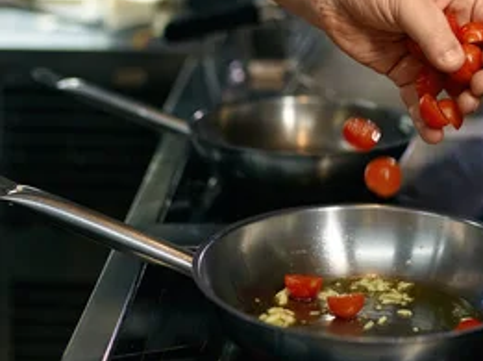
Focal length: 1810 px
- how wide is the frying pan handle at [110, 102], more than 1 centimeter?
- Yes
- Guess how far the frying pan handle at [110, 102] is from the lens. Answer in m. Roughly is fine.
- Roughly 2.02 meters.
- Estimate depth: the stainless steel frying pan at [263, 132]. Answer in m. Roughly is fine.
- Somewhere near 2.09 meters.
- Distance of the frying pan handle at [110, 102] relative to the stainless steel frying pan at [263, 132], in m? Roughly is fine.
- About 0.19 meters.
